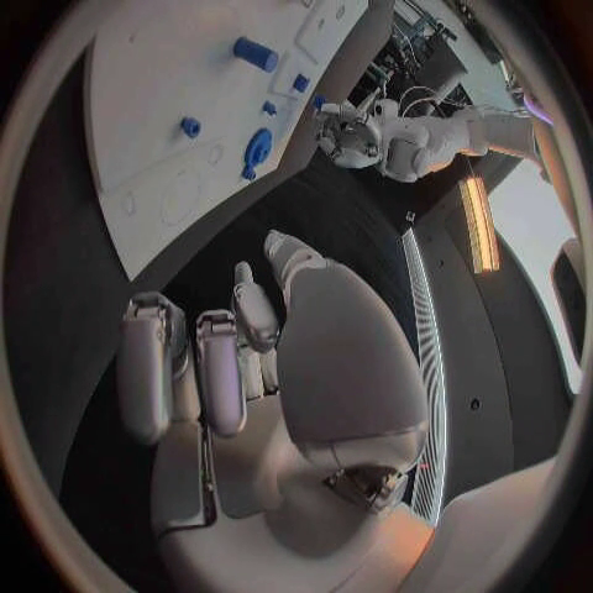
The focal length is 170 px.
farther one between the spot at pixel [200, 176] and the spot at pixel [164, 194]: the spot at pixel [200, 176]
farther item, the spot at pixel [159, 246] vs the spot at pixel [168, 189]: the spot at pixel [159, 246]
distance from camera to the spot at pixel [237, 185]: 27.9 centimetres
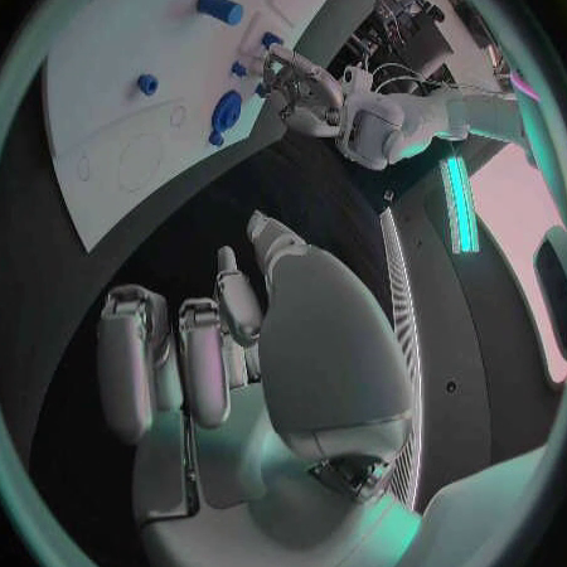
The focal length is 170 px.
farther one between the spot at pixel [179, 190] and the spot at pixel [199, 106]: the spot at pixel [179, 190]
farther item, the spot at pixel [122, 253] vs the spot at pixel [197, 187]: the spot at pixel [197, 187]
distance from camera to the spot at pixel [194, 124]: 17.4 centimetres
